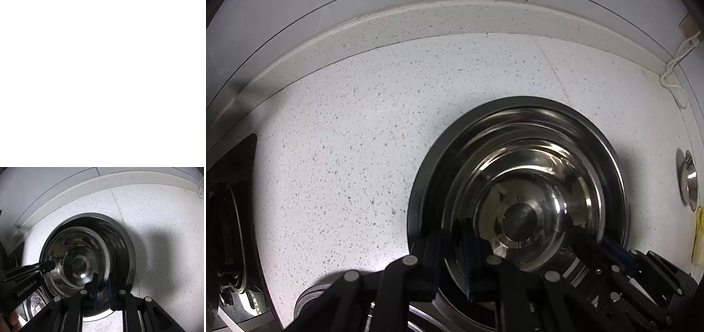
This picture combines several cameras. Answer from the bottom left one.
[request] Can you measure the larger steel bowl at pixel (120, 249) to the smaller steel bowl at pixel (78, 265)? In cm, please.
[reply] 9.2
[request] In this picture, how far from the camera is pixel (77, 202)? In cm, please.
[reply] 25.2
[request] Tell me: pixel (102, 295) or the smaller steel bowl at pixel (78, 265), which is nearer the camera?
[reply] pixel (102, 295)
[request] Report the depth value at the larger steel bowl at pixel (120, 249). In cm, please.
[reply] 13.4
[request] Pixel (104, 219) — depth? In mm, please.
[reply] 140
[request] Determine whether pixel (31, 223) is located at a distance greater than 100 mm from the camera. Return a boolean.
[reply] true
